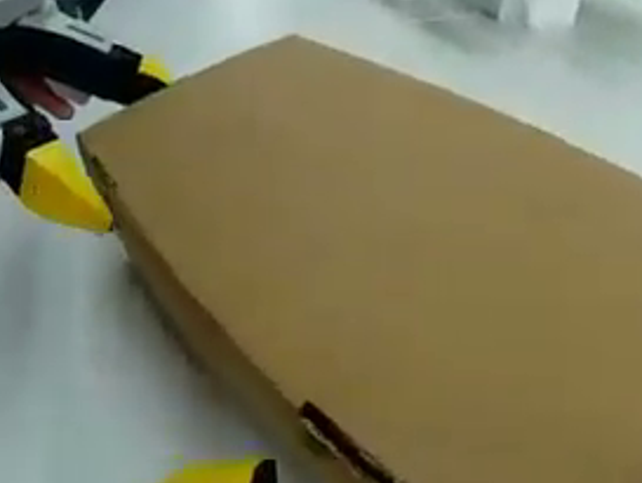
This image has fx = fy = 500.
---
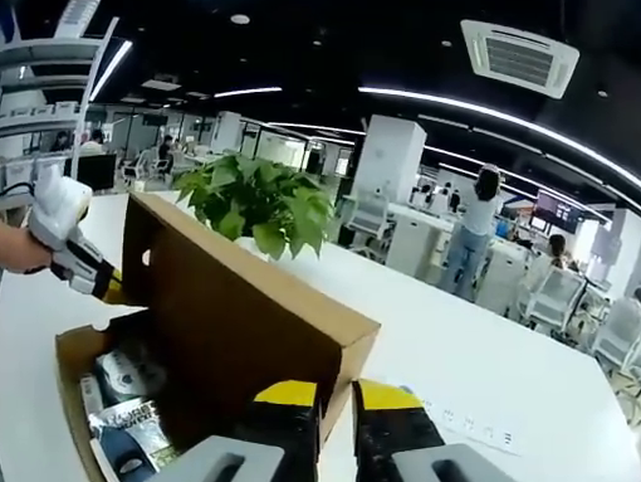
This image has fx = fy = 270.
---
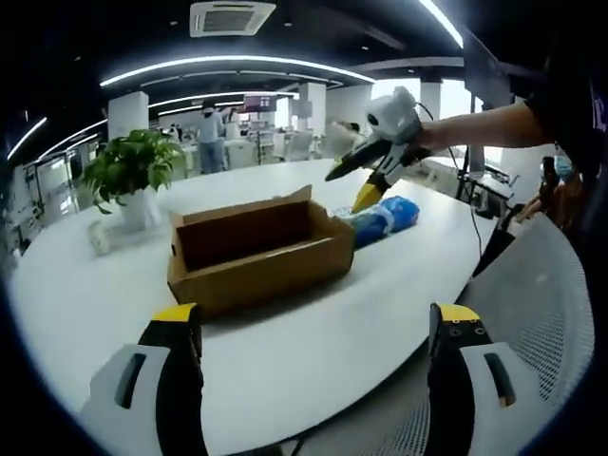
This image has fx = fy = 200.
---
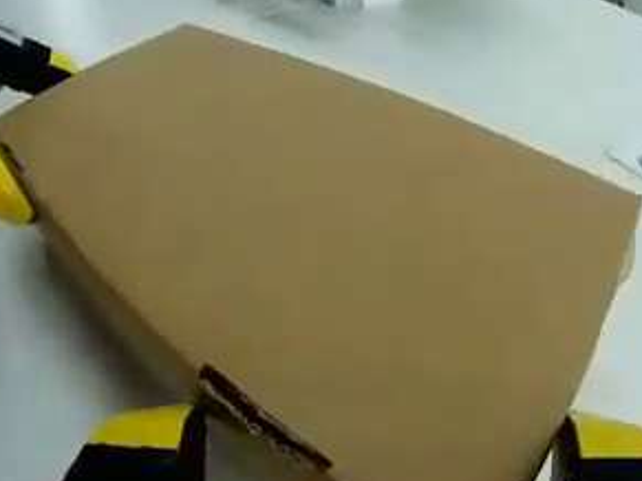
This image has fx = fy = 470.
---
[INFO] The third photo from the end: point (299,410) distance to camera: 74 mm
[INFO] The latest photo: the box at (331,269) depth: 128 mm
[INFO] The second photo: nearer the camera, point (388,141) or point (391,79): point (391,79)
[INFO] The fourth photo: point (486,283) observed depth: 122 mm
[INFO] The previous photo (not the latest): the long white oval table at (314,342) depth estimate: 231 mm
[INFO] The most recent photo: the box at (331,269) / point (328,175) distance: 41 mm
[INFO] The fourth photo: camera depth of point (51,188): 159 mm
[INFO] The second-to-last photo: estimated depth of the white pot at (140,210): 436 mm
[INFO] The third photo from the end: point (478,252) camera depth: 2365 mm
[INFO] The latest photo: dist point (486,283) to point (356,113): 93 mm
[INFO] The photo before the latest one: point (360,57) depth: 3713 mm
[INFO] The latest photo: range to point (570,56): 487 mm
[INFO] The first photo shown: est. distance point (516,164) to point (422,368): 98 mm
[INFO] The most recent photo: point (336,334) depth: 114 mm
